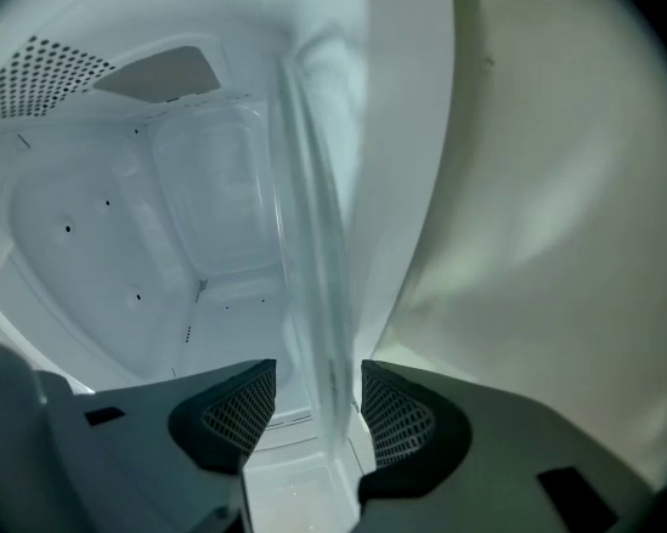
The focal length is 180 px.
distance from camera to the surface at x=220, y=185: 0.229 m
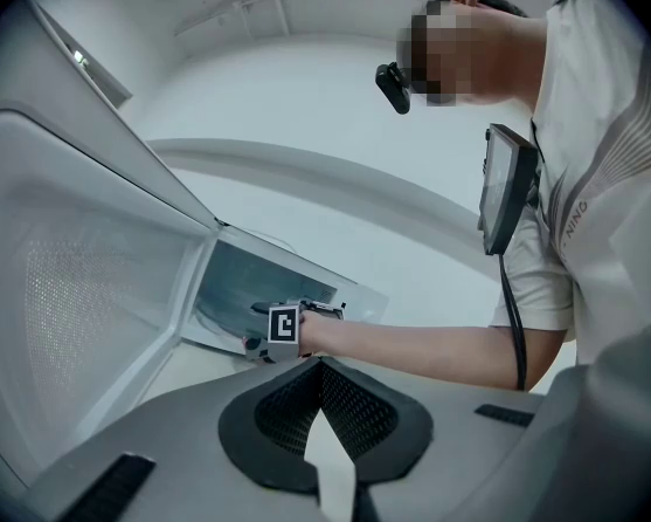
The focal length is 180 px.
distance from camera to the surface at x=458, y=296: 0.705 m
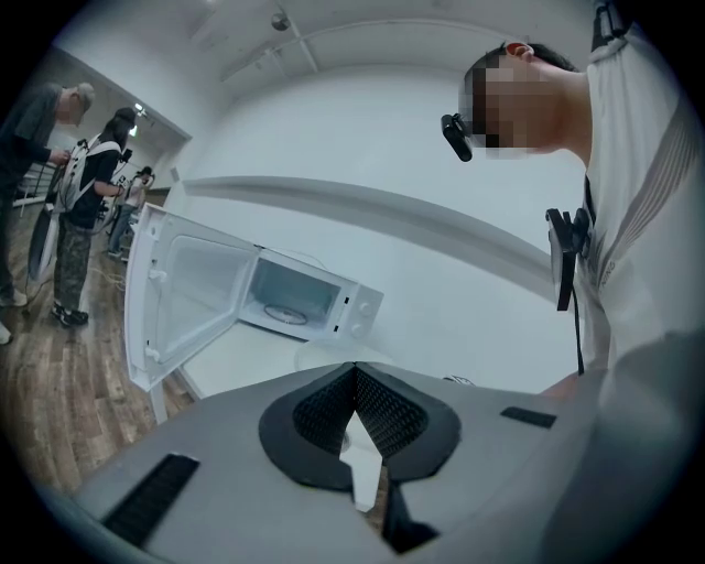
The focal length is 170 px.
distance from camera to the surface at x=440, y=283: 0.791 m
